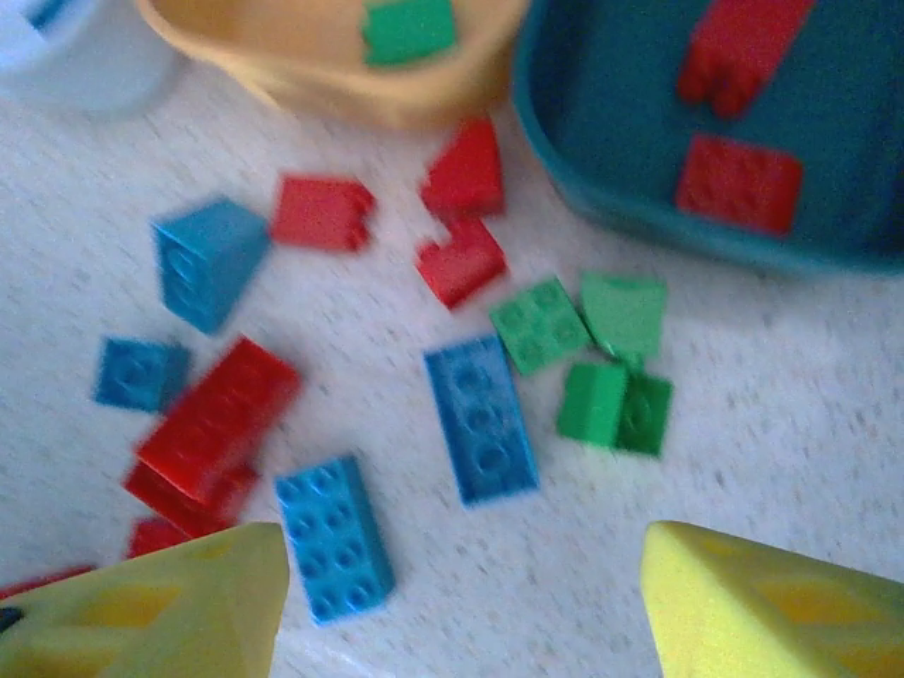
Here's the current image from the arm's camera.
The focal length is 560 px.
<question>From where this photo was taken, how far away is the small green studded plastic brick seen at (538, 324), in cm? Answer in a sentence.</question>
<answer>It's roughly 22.1cm from the lens.</answer>
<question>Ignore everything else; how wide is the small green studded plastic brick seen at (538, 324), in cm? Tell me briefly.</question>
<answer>Roughly 3.1cm.</answer>
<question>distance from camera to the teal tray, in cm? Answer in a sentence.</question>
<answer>The camera is 24.0cm from the teal tray.</answer>
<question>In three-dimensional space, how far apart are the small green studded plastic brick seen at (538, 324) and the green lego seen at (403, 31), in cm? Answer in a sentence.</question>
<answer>That's roughly 14.3cm.</answer>
